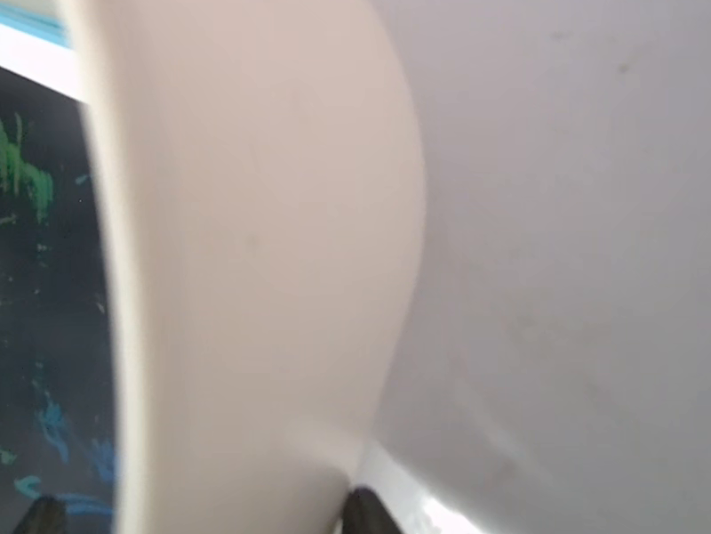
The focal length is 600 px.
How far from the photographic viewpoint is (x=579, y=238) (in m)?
0.095

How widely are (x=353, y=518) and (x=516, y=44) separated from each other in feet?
0.226

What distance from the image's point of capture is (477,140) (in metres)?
0.097

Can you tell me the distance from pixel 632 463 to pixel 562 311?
0.069 feet

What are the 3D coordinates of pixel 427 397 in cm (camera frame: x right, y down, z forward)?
(1.0, 2.0, 10.9)

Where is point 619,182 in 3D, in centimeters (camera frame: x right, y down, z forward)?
(3.3, -1.1, 9.1)

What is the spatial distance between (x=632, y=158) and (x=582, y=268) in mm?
15

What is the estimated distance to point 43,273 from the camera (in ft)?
0.407

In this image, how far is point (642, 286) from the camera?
0.307 feet

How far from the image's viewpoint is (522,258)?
0.323 feet

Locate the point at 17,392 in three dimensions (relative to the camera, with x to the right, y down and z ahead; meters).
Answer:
(-0.085, 0.030, 0.137)

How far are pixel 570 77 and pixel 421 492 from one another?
6.7 cm

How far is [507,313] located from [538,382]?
10mm

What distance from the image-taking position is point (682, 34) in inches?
3.35

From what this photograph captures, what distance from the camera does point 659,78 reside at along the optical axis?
3.43 inches

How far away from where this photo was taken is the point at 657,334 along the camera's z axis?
94mm

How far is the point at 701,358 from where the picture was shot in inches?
3.67
